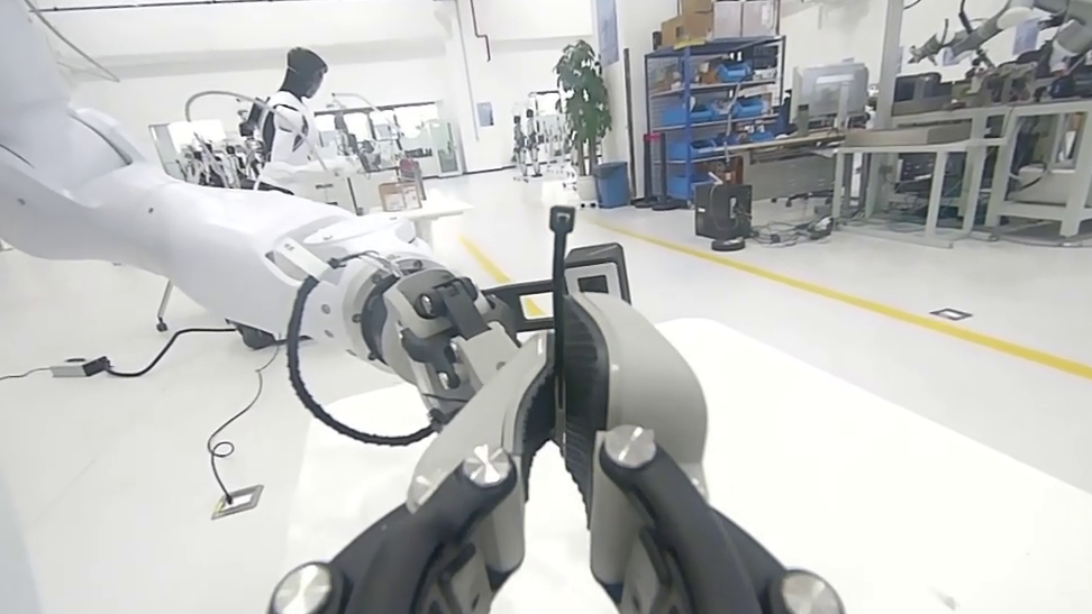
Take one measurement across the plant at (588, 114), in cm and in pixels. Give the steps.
True span ≈ 119.1 cm
Endpoints: (573, 44), (597, 156)
Apparent span = √((597 − 573)² + (156 − 44)²) = 115 px
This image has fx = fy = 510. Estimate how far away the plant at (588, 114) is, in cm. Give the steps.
Depth = focal length × true span ÷ apparent span = 510 × 119.1 ÷ 115 = 528.2 cm
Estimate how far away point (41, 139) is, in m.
0.38
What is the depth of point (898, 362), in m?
1.93
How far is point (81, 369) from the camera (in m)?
2.68
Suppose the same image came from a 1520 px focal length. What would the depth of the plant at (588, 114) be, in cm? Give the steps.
Depth = focal length × true span ÷ apparent span = 1520 × 119.1 ÷ 115 = 1574.2 cm
